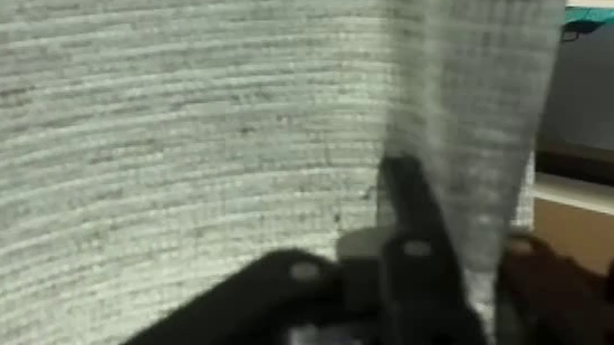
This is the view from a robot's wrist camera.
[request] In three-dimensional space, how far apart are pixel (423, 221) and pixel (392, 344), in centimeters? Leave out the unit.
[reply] 4.2
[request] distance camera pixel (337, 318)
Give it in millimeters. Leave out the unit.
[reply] 123
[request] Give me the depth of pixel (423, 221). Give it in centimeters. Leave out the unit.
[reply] 13.9
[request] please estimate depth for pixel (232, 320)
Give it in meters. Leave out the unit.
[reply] 0.109
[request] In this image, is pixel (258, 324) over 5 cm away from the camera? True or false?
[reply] true
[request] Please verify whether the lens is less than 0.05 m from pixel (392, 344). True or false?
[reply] false
